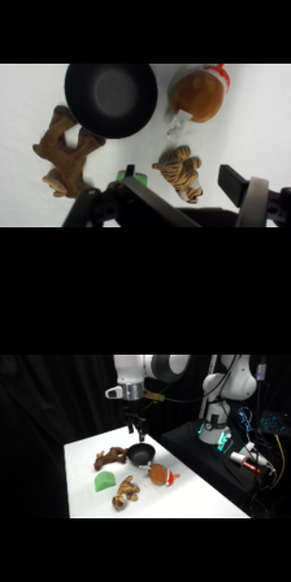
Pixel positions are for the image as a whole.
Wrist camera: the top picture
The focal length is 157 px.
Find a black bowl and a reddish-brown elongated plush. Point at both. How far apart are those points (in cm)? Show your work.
Black bowl: pixel (112, 98), depth ≈ 35.3 cm
Reddish-brown elongated plush: pixel (65, 156), depth ≈ 35.2 cm
Offset across the image ≈ 16.8 cm
Depth offset = 35.3 - 35.2 = 0.1 cm
Distance = √(offset across the image² + depth offset²) = √(16.8² + 0.1²) = 16.8 cm
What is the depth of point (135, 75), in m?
0.335
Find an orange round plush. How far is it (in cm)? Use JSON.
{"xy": [196, 96], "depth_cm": 28.8}
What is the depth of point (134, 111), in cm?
35.6
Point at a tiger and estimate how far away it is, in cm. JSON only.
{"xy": [182, 172], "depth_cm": 37.1}
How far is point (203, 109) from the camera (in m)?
0.294
